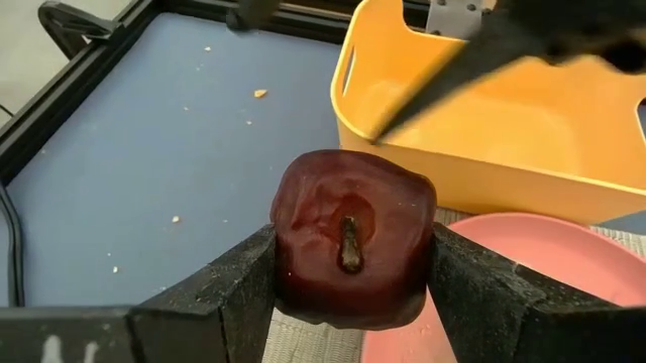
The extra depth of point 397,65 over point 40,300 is 7.7 cm.
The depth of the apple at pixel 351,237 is 9.6 cm.
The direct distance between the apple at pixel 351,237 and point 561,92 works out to 26.5 cm.
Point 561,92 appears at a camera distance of 26.3 cm.
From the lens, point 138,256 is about 21.7 cm away.
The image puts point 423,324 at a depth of 18.3 cm.
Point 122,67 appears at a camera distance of 30.3 cm.
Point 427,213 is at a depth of 10.0 cm.
